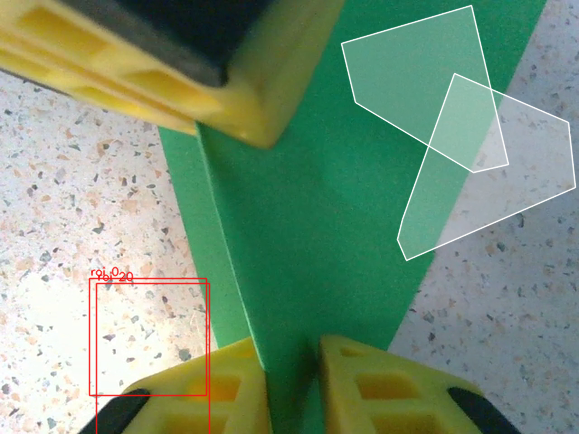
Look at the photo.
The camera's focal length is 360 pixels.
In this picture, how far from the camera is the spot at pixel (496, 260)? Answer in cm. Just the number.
10.9
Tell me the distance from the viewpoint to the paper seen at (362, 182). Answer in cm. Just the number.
10.5
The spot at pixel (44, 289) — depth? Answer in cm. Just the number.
10.5
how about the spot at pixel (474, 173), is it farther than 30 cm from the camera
no
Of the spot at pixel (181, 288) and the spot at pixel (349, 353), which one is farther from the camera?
spot at pixel (181, 288)
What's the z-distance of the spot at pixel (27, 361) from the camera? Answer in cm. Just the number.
10.2
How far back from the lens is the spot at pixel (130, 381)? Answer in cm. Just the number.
10.2
